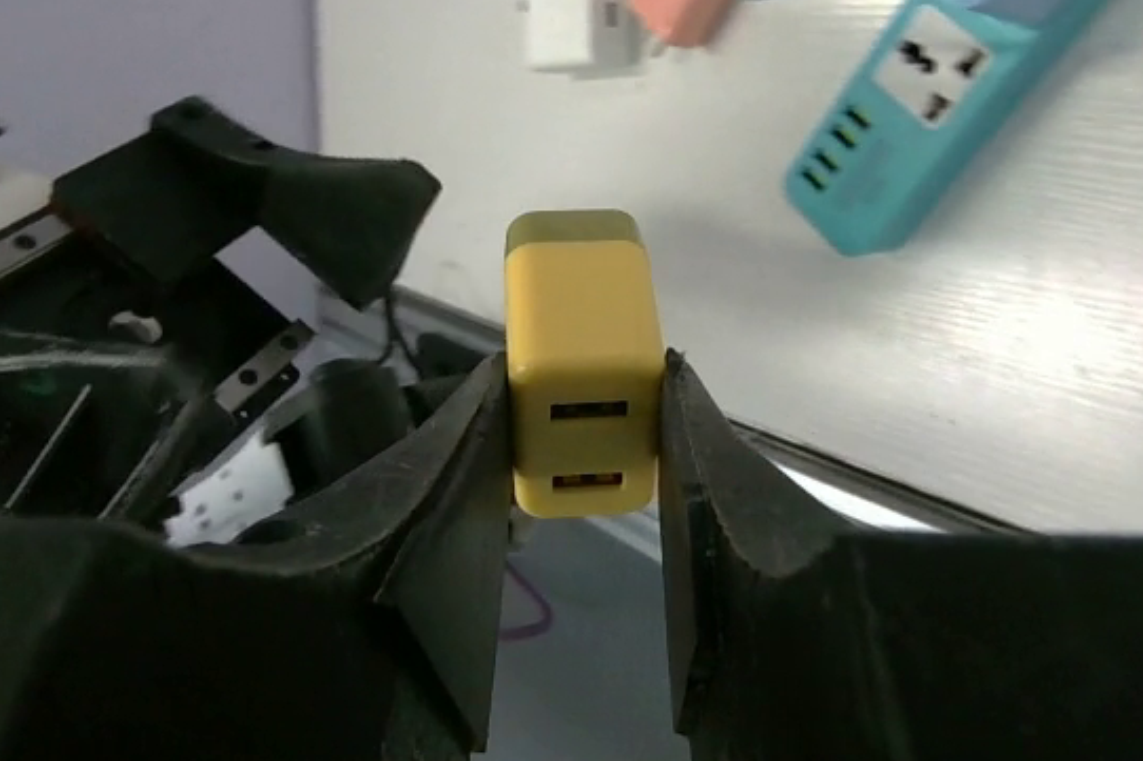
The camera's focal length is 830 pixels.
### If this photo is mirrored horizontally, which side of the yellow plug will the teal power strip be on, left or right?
left

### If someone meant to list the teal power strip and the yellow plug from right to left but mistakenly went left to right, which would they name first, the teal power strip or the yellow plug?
the yellow plug

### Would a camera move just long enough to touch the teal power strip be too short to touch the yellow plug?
no

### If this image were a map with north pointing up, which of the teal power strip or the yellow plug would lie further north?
the teal power strip

